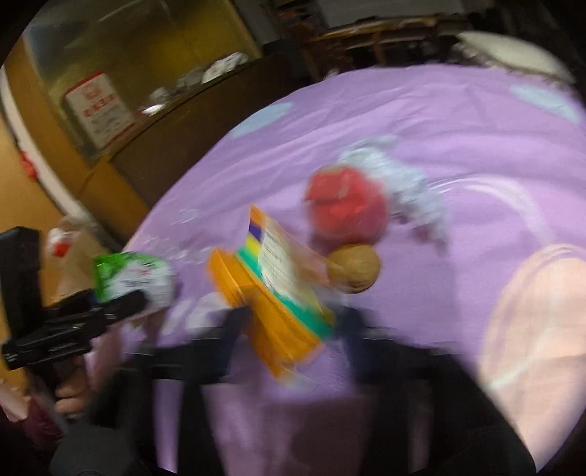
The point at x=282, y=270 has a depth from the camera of 116mm.
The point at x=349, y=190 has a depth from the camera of 123mm.
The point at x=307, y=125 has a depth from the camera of 317mm.
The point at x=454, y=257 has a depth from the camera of 107mm.
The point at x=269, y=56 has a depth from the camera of 879mm.
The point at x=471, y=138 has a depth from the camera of 156mm.
